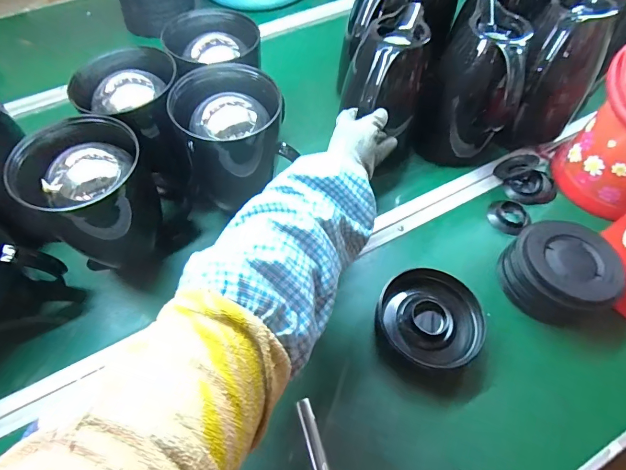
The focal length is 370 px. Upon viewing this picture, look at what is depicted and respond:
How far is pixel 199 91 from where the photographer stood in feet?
1.481

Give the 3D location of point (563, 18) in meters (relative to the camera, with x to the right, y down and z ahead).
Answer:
(0.323, -0.281, 0.507)

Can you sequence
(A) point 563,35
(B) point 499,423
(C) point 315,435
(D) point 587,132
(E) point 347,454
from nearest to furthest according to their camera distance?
1. (C) point 315,435
2. (E) point 347,454
3. (B) point 499,423
4. (A) point 563,35
5. (D) point 587,132

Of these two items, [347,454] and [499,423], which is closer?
[347,454]

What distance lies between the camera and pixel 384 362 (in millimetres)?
469

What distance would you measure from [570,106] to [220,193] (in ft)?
1.787

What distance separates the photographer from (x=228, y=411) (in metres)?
0.206

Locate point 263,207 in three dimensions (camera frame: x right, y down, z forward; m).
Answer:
(-0.045, -0.024, 0.330)

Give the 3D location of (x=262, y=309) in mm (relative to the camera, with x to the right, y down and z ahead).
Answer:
(-36, 51, 254)

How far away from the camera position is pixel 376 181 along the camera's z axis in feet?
2.062

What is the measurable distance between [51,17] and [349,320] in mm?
971

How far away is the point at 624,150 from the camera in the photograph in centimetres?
52.0

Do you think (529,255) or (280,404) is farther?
(529,255)

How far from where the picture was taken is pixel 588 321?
49.6cm

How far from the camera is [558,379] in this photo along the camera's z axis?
488 millimetres

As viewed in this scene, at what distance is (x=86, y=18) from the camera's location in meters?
0.863

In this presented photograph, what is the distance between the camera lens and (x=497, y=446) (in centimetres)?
43.5

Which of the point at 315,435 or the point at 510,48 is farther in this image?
the point at 510,48

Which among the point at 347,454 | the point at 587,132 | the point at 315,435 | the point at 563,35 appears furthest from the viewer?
the point at 587,132

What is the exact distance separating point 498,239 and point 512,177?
0.388ft

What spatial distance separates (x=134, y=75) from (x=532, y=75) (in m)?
0.534

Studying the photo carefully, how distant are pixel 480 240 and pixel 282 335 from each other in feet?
1.312

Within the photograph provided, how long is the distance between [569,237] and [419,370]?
0.254 metres
